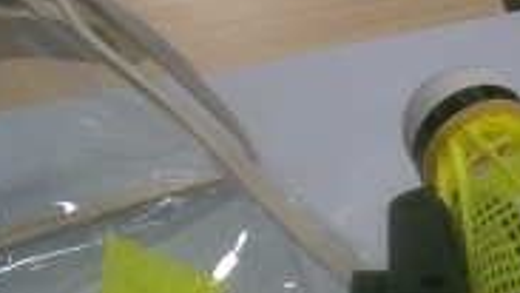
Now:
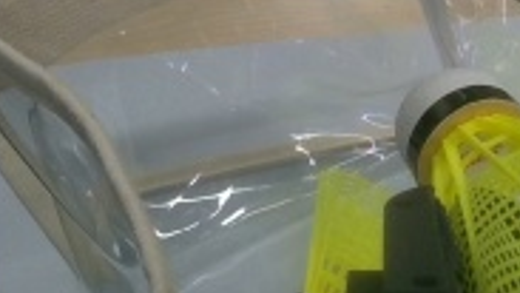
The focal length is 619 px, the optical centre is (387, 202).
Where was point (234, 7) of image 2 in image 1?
[22, 63]
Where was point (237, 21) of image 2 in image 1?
[26, 79]
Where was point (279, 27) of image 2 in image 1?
[72, 81]
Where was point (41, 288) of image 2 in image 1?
out of view
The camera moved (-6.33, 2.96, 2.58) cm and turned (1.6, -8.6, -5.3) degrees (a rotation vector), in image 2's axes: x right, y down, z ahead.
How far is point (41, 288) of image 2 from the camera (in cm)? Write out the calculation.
Match in image 1: out of view, so can't triangulate
Depth by eye: about 28.7 cm
